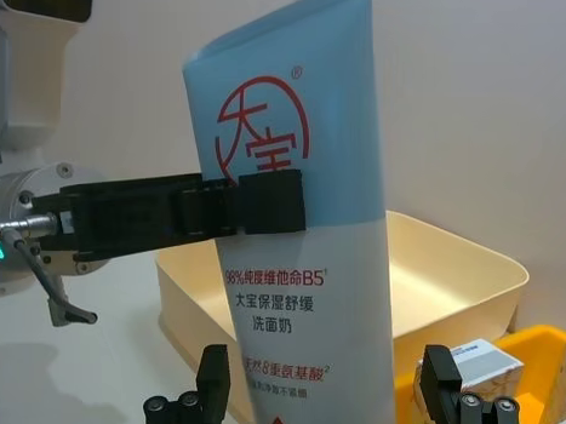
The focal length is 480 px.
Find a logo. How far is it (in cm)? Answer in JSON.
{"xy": [262, 118], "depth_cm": 12.9}
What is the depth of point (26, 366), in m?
0.42
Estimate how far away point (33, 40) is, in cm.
22.1
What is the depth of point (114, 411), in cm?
37.9
